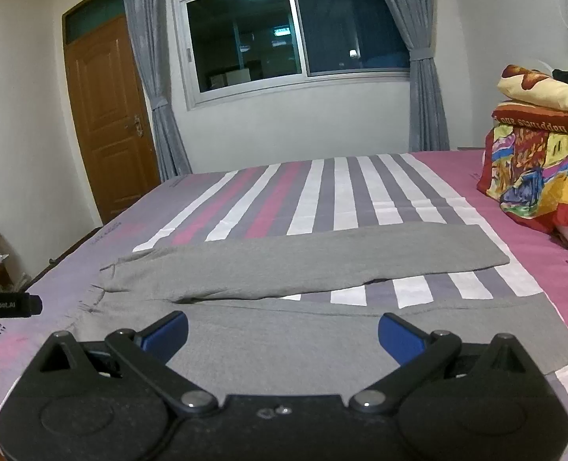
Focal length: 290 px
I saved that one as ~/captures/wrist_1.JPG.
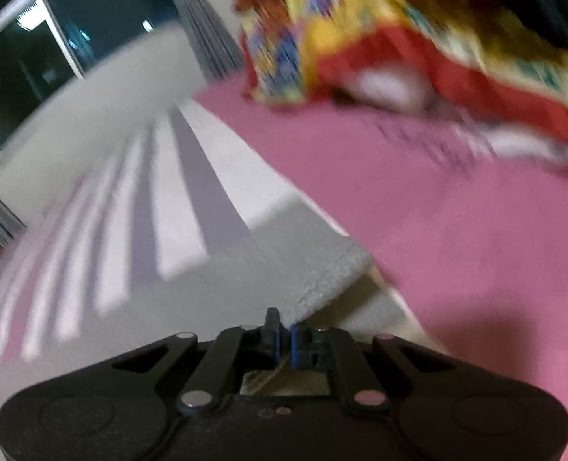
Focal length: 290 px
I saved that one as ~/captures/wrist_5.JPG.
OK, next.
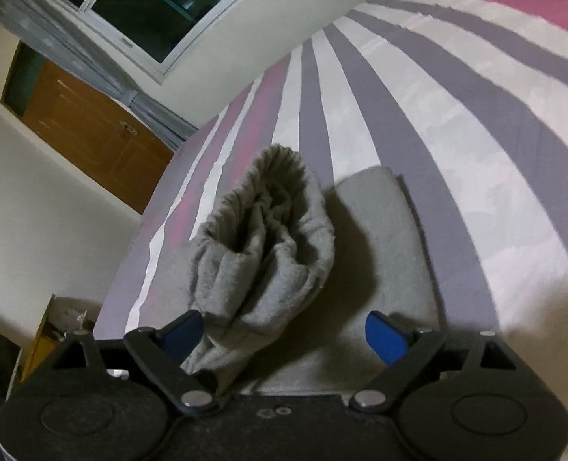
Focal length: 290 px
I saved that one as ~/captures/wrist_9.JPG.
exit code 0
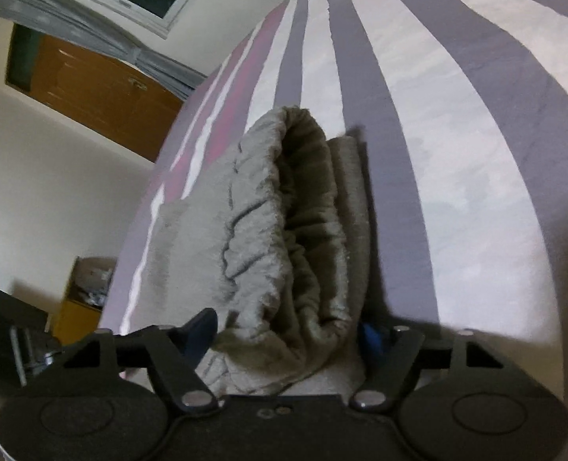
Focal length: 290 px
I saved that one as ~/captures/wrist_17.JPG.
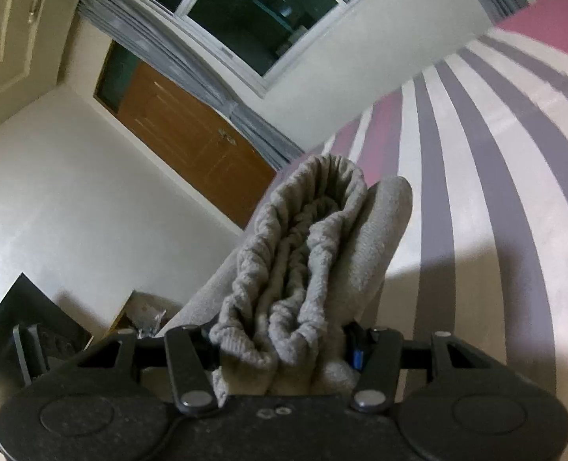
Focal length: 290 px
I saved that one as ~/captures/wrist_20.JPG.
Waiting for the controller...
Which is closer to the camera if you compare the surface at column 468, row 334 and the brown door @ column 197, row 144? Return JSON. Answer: {"result": "surface at column 468, row 334"}
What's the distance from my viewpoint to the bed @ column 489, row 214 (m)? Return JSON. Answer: {"result_m": 0.29}
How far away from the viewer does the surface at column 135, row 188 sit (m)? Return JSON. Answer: {"result_m": 2.43}
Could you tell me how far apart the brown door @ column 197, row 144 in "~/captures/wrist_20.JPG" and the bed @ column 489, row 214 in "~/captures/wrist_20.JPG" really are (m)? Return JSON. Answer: {"result_m": 2.43}
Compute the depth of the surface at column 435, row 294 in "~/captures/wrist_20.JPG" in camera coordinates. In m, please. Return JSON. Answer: {"result_m": 0.29}
